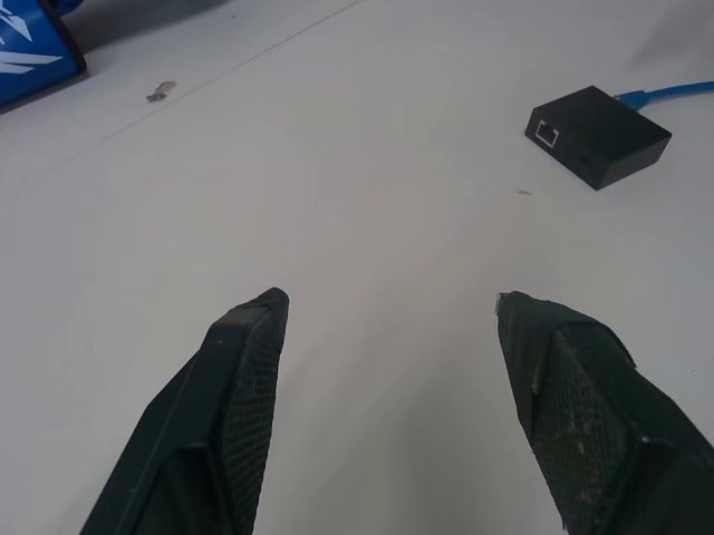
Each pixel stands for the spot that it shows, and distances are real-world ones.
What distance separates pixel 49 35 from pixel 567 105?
13.41 inches

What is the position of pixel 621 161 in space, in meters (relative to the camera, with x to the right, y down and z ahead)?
(0.132, -0.054, 0.218)

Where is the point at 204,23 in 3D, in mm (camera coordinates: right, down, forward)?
(-131, -212, 376)

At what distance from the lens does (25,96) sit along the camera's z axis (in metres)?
0.32

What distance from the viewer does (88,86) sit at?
0.33 metres

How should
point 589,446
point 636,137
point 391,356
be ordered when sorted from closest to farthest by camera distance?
point 589,446
point 391,356
point 636,137

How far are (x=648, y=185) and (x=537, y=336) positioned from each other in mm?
201

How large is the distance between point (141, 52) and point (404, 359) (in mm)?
346

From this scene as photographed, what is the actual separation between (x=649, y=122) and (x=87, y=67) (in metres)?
0.39

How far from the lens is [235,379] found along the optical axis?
0.217 ft

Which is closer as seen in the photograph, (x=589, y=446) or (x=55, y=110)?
(x=589, y=446)

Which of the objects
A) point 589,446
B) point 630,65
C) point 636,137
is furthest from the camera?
point 630,65

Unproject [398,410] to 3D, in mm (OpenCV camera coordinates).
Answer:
(12, 42, 131)

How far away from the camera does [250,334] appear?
0.245 feet

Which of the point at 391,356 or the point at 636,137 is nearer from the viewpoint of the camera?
the point at 391,356

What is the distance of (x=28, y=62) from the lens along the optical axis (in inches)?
11.79

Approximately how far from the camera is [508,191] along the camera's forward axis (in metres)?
0.23

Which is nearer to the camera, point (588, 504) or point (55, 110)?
point (588, 504)

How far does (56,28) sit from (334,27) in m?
0.20

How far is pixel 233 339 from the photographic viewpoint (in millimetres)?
73

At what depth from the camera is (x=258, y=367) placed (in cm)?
7.6

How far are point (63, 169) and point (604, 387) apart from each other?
308mm

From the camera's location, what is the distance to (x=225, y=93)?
30.6 centimetres
